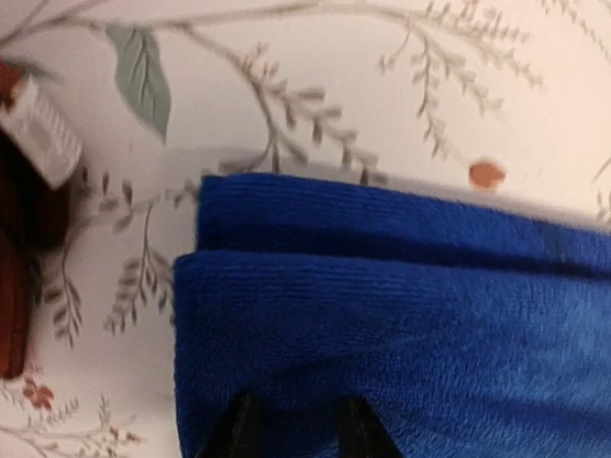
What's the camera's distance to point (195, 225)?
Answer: 9.6 cm
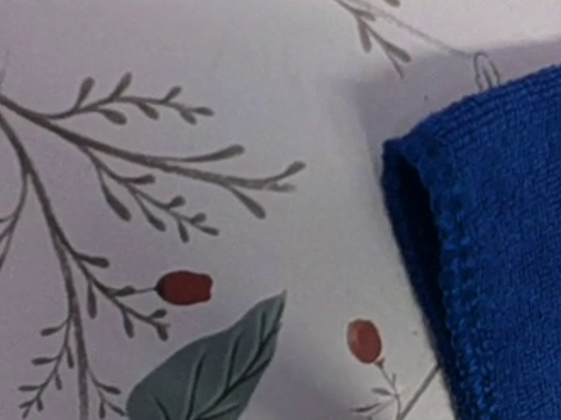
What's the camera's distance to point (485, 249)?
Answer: 9.0 cm
